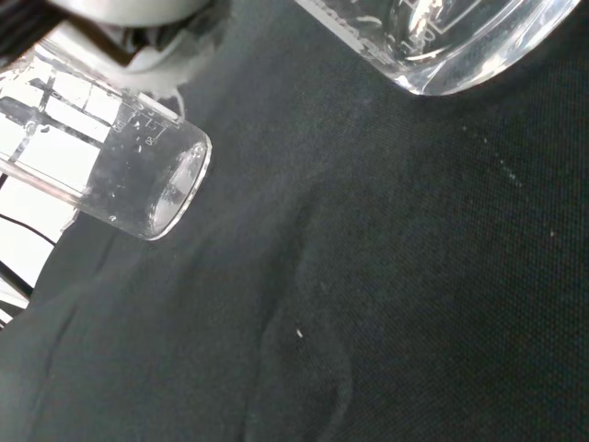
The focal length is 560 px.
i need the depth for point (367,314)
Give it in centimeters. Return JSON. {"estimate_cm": 12.1}
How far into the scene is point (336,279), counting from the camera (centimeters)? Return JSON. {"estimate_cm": 13.7}
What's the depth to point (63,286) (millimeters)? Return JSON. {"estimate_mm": 418}
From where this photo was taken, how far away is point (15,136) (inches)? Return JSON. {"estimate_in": 9.1}
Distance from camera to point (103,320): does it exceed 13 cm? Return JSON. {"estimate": true}
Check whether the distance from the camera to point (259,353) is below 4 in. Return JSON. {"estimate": false}
